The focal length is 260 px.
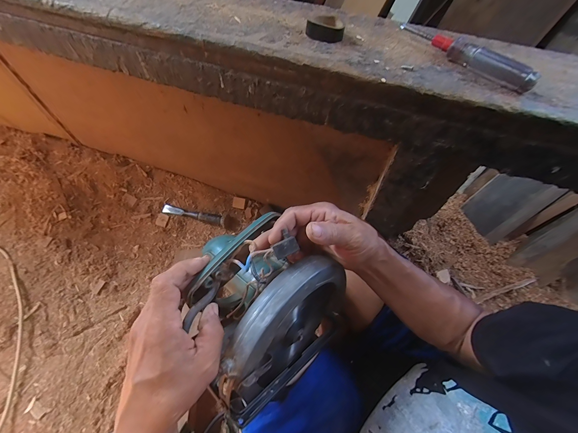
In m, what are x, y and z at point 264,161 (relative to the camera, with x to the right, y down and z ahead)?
(-0.069, -0.153, 0.709)

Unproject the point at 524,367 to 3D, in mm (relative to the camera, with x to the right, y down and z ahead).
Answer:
(240, 154, 261)

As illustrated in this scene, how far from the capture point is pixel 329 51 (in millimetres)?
330

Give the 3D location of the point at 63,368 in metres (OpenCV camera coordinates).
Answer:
(-0.579, 0.390, 0.658)

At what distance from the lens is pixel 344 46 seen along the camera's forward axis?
340mm

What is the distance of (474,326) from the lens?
1.158ft

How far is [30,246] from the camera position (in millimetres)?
828

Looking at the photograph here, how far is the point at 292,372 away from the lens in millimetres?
342

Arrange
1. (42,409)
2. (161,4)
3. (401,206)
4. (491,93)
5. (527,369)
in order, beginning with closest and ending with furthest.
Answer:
(527,369) → (491,93) → (161,4) → (401,206) → (42,409)

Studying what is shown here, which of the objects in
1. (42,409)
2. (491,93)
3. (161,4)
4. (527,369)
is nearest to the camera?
(527,369)

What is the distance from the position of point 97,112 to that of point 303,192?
66.7 cm

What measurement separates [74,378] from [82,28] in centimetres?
77.5

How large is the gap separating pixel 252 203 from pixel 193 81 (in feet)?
1.692

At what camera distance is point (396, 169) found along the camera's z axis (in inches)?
15.82

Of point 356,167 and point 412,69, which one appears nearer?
point 412,69

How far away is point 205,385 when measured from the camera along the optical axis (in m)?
0.231

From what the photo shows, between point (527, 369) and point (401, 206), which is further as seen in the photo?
point (401, 206)

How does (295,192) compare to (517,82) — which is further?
(295,192)

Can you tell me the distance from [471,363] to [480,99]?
351mm

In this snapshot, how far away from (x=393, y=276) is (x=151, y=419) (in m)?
0.303

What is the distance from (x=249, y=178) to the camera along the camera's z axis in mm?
784

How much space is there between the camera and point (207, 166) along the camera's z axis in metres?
0.795

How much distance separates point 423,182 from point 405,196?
0.132 ft
